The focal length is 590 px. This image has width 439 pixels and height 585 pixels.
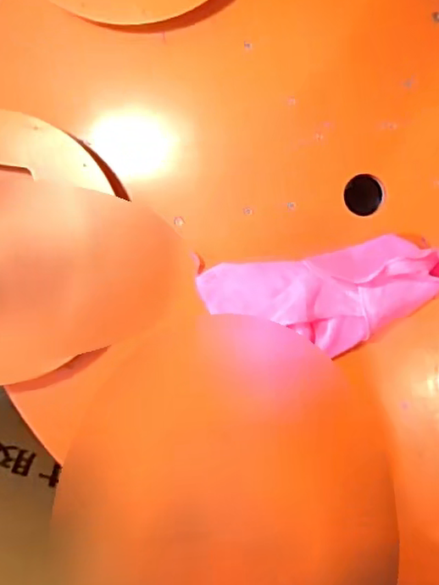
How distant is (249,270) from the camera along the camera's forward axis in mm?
623

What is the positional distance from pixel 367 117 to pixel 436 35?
111 millimetres

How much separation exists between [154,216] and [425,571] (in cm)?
47.0

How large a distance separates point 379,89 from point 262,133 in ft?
0.427

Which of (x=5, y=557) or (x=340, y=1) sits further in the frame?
(x=5, y=557)

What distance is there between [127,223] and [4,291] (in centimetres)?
14.3

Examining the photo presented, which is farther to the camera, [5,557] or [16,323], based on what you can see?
[5,557]

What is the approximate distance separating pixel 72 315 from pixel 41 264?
0.060 meters

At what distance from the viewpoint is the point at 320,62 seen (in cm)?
59.2

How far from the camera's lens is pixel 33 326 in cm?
63.5

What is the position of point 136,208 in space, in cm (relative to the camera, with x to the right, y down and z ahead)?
(-8.5, -8.9, 61.8)

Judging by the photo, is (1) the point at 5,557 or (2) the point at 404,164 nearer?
(2) the point at 404,164

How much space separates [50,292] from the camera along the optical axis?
2.042 feet

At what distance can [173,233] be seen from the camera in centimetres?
63.2

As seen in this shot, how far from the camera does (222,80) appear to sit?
60.2 cm

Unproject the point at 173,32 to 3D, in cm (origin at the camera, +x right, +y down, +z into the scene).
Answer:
(-4.7, -26.6, 59.4)

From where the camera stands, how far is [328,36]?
1.925 ft

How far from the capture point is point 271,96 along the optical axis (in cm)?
60.3

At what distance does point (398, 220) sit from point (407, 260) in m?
0.063

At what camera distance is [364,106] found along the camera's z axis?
592mm

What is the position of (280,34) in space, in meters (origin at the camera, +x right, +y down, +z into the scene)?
(0.064, -0.267, 0.590)
